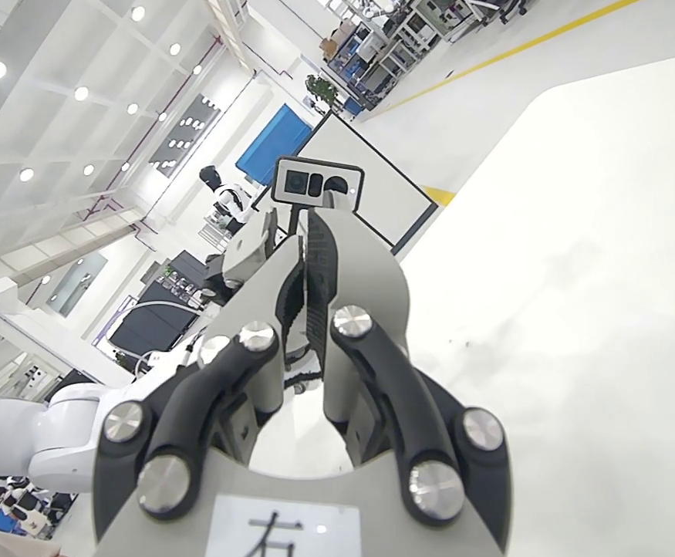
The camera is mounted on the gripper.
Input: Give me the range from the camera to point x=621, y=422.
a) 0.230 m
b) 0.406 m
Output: a
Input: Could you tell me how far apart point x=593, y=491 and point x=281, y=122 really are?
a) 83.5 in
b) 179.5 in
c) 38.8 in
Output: a
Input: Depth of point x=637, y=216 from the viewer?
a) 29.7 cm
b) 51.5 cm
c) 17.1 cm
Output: a
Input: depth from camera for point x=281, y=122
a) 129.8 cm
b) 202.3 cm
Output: b
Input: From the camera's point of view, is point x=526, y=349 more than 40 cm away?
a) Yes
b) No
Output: b
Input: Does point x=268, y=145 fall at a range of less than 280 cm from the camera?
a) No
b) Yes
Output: b
